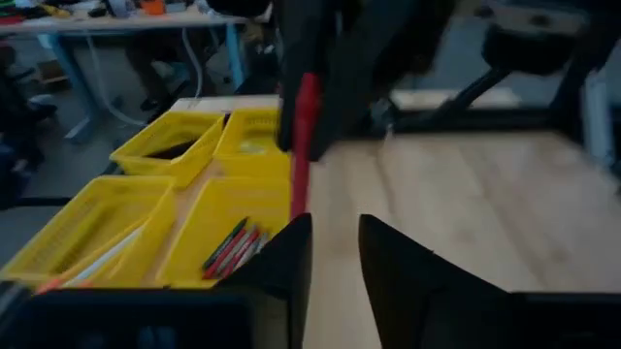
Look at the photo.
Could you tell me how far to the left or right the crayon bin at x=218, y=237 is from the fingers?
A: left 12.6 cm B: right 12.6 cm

A: left 12.6 cm

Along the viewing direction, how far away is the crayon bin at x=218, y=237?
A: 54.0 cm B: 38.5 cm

B: 38.5 cm

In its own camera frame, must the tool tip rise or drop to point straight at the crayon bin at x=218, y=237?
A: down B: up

A: down

